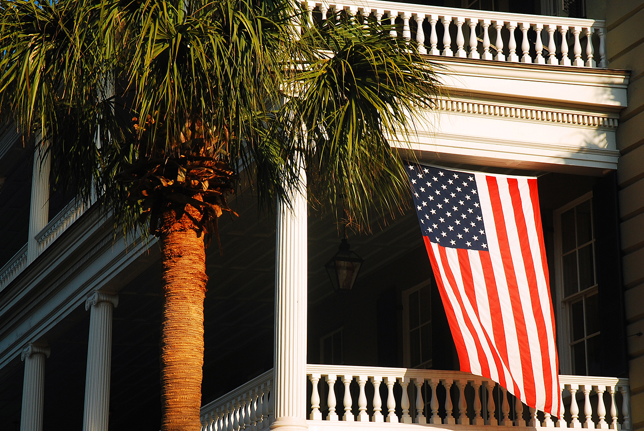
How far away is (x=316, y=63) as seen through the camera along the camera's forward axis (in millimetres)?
9152

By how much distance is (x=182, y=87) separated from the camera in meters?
8.28

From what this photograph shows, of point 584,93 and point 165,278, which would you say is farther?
point 584,93

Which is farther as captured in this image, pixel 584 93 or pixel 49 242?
pixel 49 242

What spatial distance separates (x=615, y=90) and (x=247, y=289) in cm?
864

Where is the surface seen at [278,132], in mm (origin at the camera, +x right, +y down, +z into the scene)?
(-406, -776, 9860)

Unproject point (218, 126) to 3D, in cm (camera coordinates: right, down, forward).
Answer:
(-85, -73, 860)

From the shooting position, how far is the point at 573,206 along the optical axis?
13.3m

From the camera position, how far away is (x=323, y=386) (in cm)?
1894

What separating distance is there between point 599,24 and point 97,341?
839 centimetres

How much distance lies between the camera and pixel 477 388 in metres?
11.3

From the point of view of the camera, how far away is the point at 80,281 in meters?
16.7

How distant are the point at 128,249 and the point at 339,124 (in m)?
6.92

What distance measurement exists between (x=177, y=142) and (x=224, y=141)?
16.7 inches

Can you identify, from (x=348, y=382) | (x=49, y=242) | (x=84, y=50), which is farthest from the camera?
(x=49, y=242)

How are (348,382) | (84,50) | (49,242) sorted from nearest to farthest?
(84,50)
(348,382)
(49,242)

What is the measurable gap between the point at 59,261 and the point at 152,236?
3636 millimetres

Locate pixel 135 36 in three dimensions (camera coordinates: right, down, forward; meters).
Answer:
(-1.46, -1.40, 8.26)

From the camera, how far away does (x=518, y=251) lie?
11.5 meters

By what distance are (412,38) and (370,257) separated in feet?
17.2

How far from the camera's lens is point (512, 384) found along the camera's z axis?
35.6 feet

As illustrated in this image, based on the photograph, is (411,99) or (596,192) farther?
(596,192)

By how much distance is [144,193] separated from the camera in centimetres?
870
